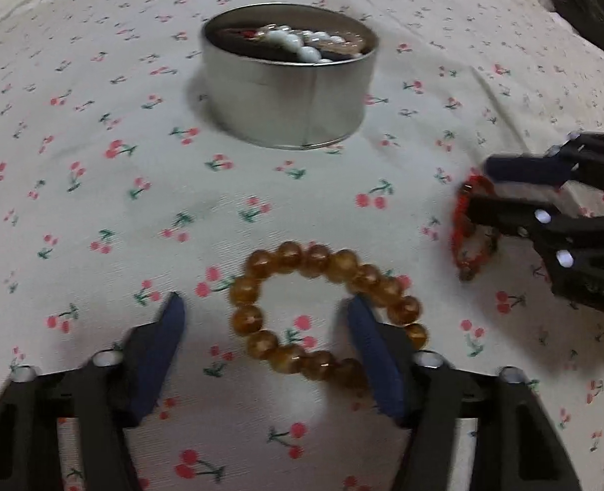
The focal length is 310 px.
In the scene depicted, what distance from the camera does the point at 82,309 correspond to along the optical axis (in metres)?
0.11

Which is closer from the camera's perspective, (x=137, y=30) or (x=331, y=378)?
(x=331, y=378)

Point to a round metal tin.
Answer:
(286, 104)

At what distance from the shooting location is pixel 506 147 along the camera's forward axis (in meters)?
0.17

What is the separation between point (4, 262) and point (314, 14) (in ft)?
0.79

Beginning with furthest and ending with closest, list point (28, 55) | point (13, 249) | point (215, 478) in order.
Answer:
point (28, 55) > point (13, 249) > point (215, 478)

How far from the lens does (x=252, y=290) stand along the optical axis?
0.392ft

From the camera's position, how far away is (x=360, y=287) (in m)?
0.12

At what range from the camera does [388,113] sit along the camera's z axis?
170 mm

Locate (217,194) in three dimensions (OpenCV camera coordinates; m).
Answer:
(-0.037, -0.022, 0.130)

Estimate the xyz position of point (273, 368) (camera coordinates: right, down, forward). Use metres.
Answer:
(-0.010, 0.047, 0.111)

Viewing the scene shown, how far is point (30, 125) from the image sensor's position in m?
0.14

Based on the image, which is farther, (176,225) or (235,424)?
(176,225)

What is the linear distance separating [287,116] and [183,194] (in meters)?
0.06

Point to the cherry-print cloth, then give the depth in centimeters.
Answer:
(66, 143), 13.4 centimeters

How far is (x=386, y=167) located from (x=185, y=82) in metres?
0.14

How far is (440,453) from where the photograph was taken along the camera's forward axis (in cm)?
4.9

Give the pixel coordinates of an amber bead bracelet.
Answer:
(317, 264)

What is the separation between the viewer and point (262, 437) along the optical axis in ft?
0.32

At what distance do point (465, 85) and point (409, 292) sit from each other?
16.1cm
